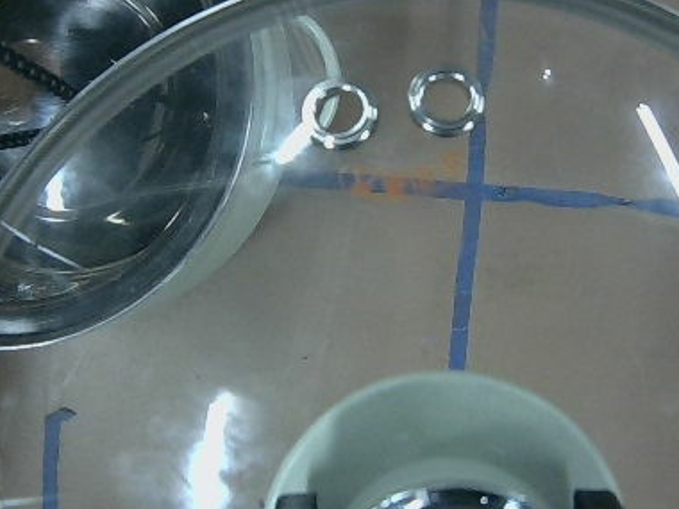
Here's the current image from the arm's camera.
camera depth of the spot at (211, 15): 190 mm
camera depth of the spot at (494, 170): 481 mm
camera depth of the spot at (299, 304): 496 mm
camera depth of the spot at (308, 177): 491 mm
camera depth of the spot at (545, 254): 484 mm
